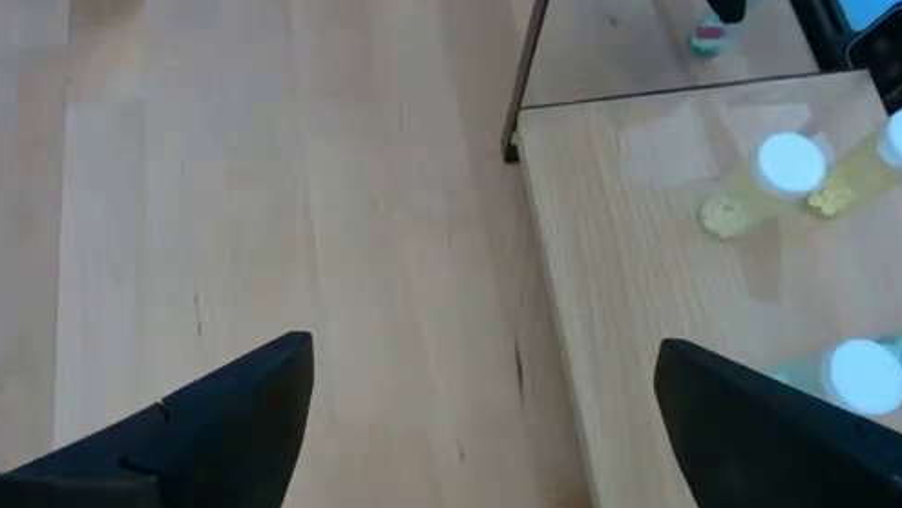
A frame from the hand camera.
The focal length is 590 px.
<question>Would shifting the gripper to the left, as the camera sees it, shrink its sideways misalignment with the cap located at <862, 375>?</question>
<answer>no</answer>
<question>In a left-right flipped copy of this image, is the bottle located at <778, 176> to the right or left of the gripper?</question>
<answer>left</answer>
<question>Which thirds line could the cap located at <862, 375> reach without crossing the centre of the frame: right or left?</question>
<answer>right</answer>
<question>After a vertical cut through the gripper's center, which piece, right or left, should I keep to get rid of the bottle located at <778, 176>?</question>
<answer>left</answer>
